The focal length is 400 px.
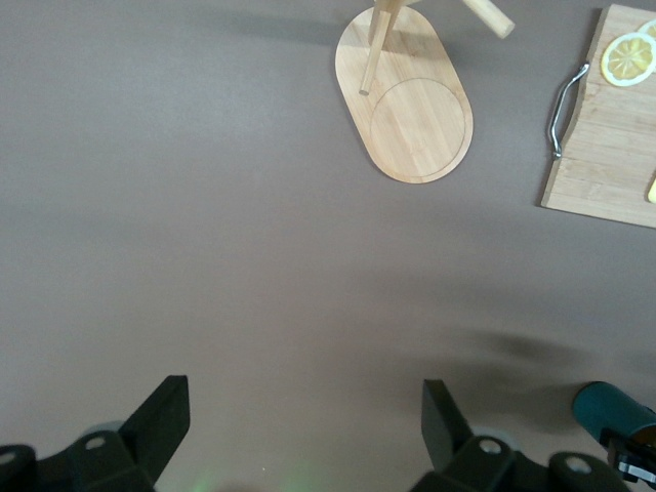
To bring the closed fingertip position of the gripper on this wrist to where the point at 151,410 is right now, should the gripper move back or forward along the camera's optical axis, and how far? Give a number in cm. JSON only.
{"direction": "back", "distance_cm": 4.2}

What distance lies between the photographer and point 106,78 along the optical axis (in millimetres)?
503

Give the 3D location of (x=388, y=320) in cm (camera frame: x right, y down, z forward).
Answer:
(8.3, 10.1, 57.3)

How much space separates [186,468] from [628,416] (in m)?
0.65

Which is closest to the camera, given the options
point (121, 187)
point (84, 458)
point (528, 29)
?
point (84, 458)

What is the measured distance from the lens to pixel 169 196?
0.54 meters

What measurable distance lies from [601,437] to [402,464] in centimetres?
28.4

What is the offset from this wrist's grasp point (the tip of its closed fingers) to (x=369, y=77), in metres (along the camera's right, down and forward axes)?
(0.044, -0.213, 0.180)

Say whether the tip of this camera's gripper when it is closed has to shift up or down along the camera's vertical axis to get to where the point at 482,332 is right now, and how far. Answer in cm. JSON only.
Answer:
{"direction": "down", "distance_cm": 5.7}

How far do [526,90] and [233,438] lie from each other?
0.65 m

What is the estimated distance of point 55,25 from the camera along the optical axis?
1.607 feet

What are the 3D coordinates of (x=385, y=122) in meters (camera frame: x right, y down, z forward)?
(0.069, -0.161, 0.500)

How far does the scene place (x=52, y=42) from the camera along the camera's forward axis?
0.49 metres

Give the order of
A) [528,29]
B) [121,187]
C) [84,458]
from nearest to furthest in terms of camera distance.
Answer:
[84,458] < [528,29] < [121,187]

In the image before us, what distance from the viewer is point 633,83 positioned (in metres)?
0.47

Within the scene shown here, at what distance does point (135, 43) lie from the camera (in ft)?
1.61

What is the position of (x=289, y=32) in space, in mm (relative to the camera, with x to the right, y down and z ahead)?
(-51, -268, 485)

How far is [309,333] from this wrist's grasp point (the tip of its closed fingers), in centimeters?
42.2

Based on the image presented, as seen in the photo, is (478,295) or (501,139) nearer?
(501,139)

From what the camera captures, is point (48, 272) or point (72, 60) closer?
point (72, 60)

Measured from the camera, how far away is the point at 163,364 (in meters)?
0.60

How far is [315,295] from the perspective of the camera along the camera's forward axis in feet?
1.86

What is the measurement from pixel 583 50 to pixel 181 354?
0.68 meters

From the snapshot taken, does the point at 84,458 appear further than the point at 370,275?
No

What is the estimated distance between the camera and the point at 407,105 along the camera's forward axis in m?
0.49

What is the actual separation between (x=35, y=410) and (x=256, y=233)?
1.539ft

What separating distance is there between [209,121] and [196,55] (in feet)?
0.26
